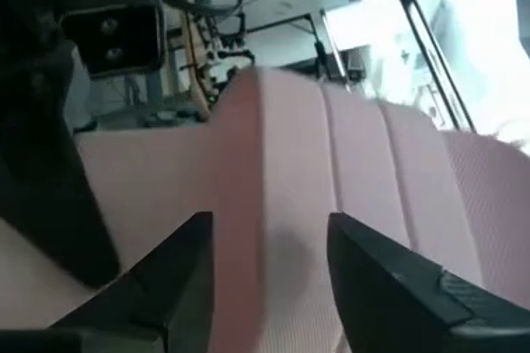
Let me know the depth of the pink slide. Measure in m.
0.137
The gripper must shift which way to line up with the pink slide, left or right?
right
